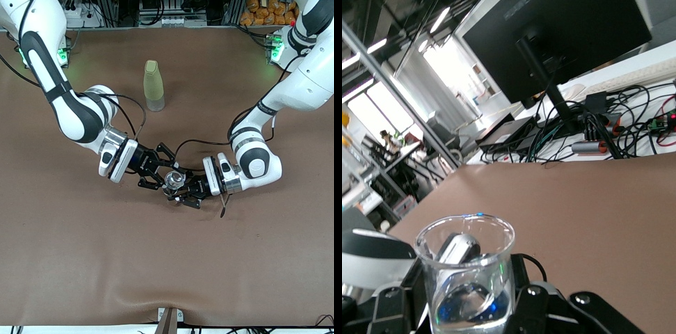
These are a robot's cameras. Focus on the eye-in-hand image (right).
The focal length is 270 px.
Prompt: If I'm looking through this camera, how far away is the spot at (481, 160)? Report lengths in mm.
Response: The depth is 1116 mm.

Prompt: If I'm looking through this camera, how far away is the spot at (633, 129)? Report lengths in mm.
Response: The depth is 679 mm.

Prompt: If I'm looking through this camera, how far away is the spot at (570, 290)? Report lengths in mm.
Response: The depth is 403 mm.

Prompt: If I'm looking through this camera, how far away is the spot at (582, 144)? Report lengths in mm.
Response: The depth is 722 mm.

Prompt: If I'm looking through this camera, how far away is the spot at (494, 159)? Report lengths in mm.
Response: The depth is 1091 mm.

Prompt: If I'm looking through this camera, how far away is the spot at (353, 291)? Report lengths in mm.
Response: The depth is 187 mm.

